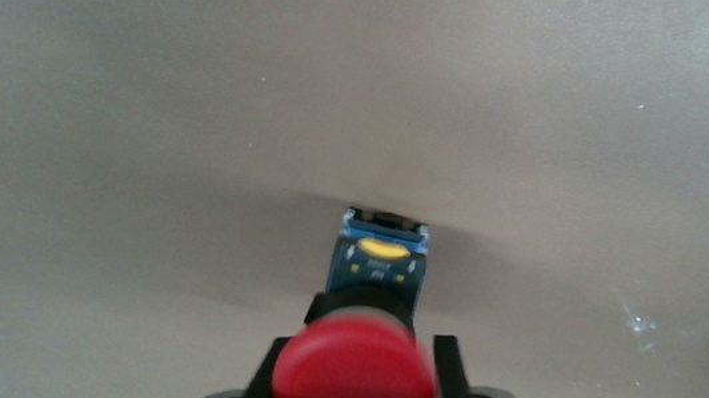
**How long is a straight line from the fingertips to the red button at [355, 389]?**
0.043m.

